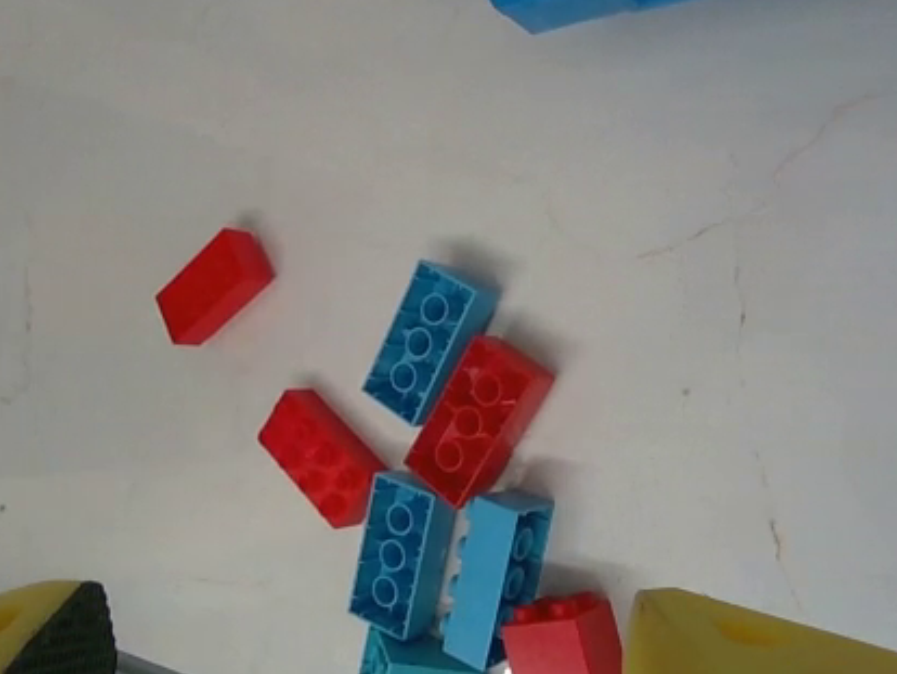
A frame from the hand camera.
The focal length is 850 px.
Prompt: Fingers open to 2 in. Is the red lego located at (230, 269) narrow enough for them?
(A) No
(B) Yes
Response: (B) Yes

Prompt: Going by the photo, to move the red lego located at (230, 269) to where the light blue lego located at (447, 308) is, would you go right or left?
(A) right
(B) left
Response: (A) right

